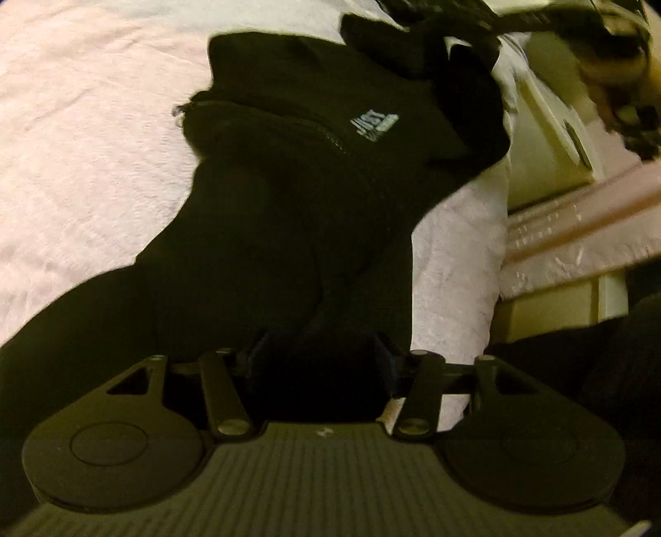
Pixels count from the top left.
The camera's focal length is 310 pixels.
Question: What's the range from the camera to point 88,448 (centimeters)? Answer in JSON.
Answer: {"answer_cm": 4.7}

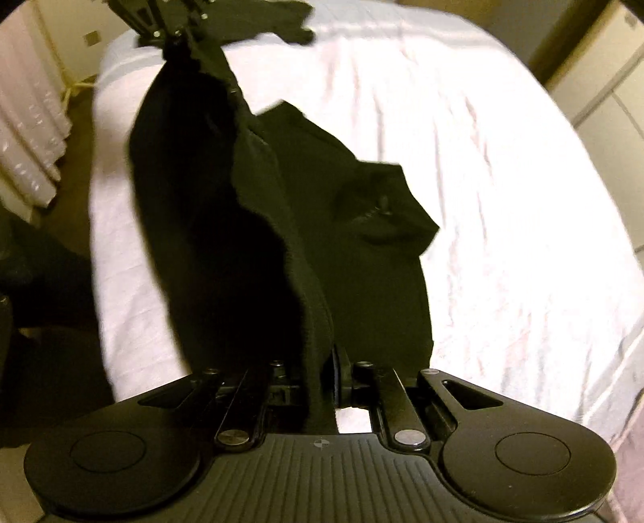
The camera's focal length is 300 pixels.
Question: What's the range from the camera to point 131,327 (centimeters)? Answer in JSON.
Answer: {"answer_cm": 31.2}

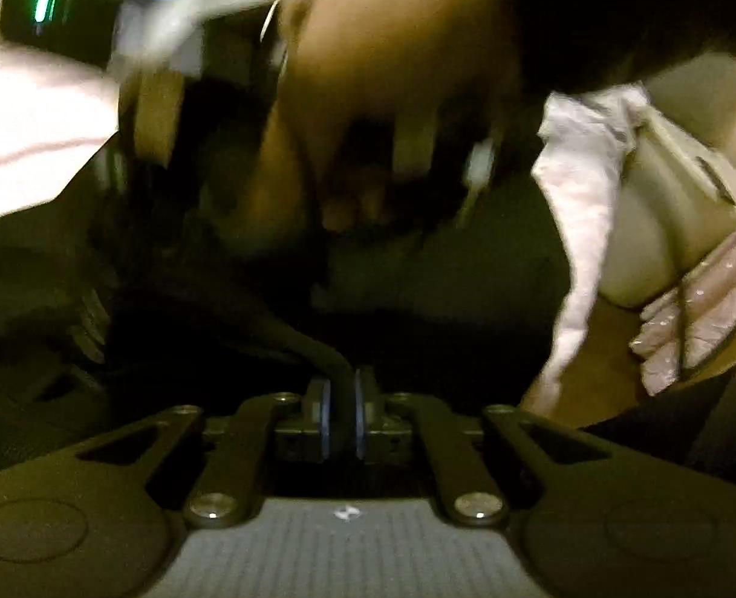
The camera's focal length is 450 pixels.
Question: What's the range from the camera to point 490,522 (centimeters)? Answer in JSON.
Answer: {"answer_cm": 6.2}

